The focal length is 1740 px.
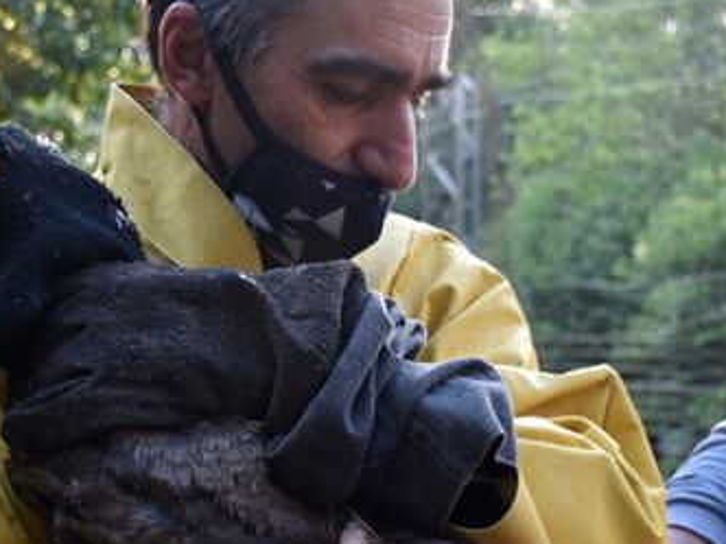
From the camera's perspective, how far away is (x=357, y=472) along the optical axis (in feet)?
6.55

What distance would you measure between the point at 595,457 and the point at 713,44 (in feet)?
53.4

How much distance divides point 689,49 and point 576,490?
659 inches

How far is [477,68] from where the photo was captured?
22791 mm

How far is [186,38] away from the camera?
2.54 meters

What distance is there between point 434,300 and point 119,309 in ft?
2.24

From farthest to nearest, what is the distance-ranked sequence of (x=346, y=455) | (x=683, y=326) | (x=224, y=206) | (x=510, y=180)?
(x=510, y=180)
(x=683, y=326)
(x=224, y=206)
(x=346, y=455)

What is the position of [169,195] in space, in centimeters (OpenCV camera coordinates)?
(-27, -11, 244)

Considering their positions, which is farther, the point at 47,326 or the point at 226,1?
the point at 226,1

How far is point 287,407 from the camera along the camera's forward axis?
202cm

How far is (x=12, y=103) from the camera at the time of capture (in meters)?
10.8

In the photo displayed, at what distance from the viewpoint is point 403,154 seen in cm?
249

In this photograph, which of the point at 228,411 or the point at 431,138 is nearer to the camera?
the point at 228,411

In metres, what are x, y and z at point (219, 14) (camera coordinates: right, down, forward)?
(-0.20, -0.37, 2.50)

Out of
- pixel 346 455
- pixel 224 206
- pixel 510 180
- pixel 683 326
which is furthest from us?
pixel 510 180

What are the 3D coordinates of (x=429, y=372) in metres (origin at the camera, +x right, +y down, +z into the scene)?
(0.08, 0.12, 2.06)

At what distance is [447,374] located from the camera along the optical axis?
2067mm

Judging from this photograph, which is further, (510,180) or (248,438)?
(510,180)

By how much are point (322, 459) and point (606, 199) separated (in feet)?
57.6

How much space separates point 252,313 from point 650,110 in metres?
17.3

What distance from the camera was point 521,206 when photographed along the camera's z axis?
2087 cm

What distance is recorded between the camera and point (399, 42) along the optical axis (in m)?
2.47

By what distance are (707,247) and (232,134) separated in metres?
14.5
